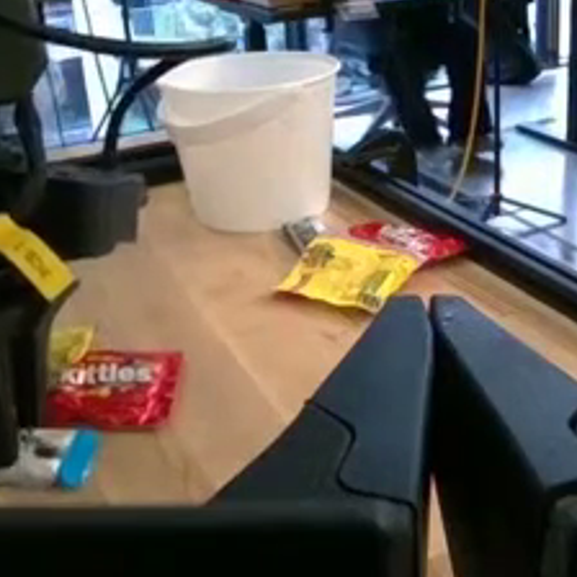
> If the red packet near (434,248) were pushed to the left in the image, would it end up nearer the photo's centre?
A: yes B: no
A
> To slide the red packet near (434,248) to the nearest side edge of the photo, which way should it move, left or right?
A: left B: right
B
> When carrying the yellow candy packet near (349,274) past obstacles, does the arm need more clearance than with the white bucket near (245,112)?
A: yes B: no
B
